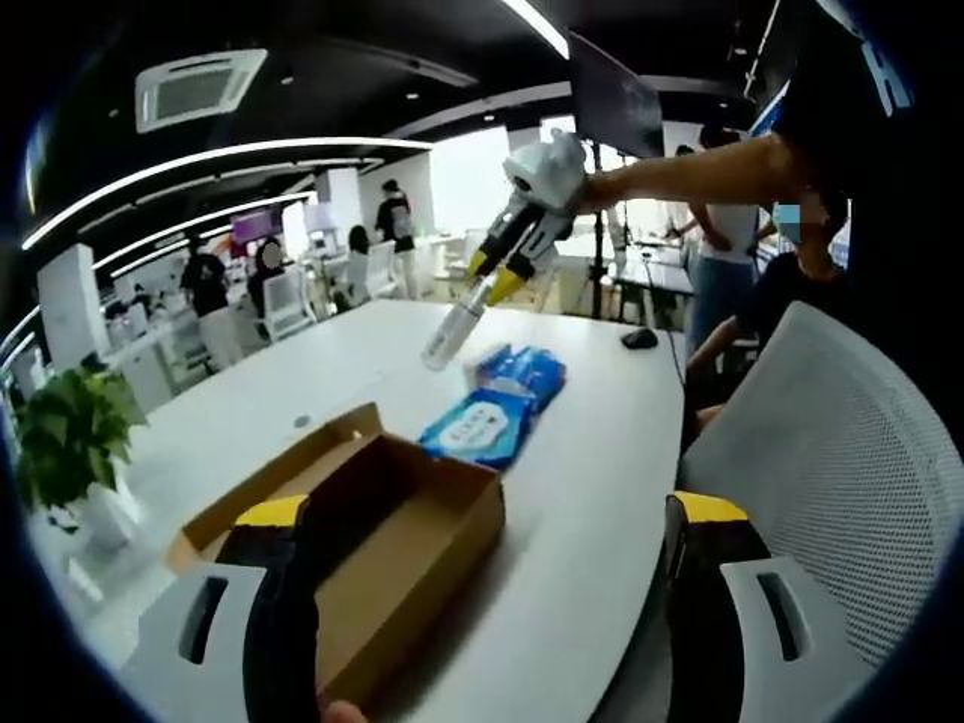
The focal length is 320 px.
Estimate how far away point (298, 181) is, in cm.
524.2
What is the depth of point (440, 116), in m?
3.822
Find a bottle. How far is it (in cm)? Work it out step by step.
Position in the image: (467, 312)
Opposite edges: (429, 368), (492, 274)
Size in the image = √((492 − 429)² + (368 − 274)²) = 113 px
Real size ≈ 12.7 cm
Depth = focal length × real size / size in the image = 320 × 12.7 / 113 = 36.0 cm
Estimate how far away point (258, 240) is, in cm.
245.1
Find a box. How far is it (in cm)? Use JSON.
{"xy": [427, 518], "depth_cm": 32.9}
